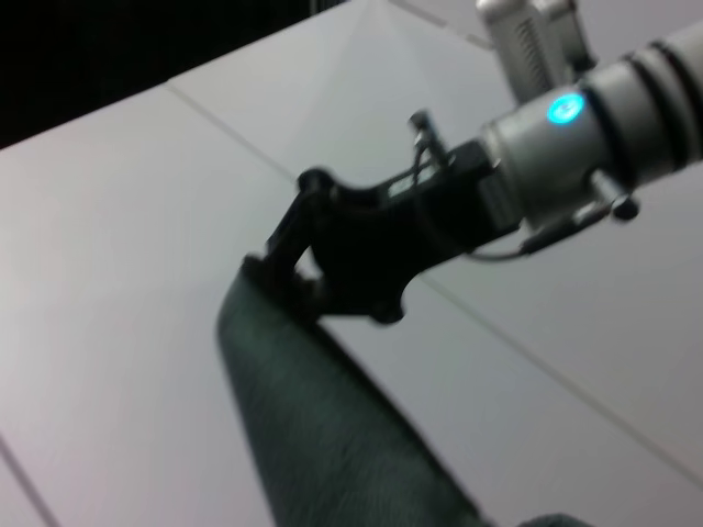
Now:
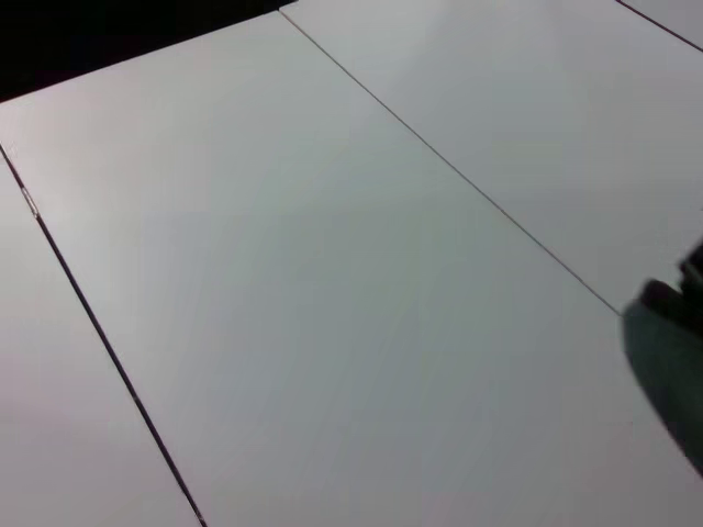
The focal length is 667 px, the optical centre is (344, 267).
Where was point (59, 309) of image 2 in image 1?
out of view
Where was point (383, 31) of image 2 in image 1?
[274, 92]
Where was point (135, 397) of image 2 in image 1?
[37, 505]
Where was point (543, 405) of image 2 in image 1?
[461, 454]
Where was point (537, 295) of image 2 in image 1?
[446, 342]
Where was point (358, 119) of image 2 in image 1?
[256, 182]
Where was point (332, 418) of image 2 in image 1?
[250, 499]
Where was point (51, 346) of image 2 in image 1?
out of view
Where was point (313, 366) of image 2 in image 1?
[227, 445]
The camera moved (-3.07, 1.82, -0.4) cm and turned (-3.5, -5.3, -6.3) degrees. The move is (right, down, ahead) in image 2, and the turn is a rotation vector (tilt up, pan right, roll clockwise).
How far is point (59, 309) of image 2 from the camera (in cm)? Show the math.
Same point in image 1: out of view, so can't triangulate
Depth ≈ 58.8 cm
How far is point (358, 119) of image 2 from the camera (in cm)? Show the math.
Same point in image 1: (256, 182)
Lens distortion: small
With the camera's turn undone = (256, 182) rotated by (3.5, 5.3, 6.3) degrees = (330, 135)
Disparity in x = 330 - 358 = -28 px
Pixels from centre = 330 - 344 = -14 px
Depth = (focal length × move right - pixels from centre × move ahead) / disparity = (667 × (-3.07) - (-14) × (-0.4)) / (-28) = (-2047.69 - 5.6) / (-28) = -2053.29 / (-28) = 73.3 cm
